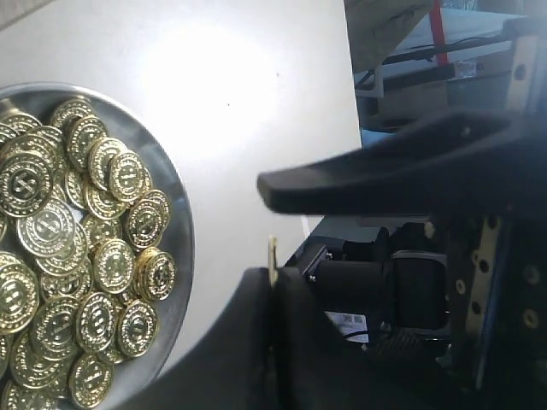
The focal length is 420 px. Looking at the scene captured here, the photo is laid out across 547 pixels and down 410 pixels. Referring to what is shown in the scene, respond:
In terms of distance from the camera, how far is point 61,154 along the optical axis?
24.4 centimetres

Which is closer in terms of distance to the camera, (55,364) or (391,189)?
(391,189)

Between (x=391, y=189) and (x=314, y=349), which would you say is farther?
(x=391, y=189)

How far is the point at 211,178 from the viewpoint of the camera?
38.9 centimetres

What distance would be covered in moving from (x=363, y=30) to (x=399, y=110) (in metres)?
2.253

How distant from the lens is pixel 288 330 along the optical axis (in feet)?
0.277

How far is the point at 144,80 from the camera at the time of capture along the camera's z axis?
0.317 metres

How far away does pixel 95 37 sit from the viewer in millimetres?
279

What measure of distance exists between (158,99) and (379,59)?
4.267ft

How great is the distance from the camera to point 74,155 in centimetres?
25.2

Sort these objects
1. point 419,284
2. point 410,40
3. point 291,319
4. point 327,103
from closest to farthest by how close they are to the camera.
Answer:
point 291,319, point 419,284, point 327,103, point 410,40

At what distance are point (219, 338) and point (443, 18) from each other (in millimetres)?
2049

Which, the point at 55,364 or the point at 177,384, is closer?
the point at 177,384

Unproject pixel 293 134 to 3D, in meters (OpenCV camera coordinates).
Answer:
(0.029, -0.070, 0.568)

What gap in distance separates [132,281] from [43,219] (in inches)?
3.08

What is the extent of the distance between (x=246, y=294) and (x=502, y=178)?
72 mm

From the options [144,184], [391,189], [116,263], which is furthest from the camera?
[144,184]

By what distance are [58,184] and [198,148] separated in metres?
0.146

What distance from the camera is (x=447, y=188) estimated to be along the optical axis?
0.110 metres

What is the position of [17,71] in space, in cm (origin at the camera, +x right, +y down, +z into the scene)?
(-13.8, -6.2, 23.1)

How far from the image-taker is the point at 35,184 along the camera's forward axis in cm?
22.7

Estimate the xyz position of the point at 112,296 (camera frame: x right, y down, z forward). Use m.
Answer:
(-0.103, 0.072, 0.274)

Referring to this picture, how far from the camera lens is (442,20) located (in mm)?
1834
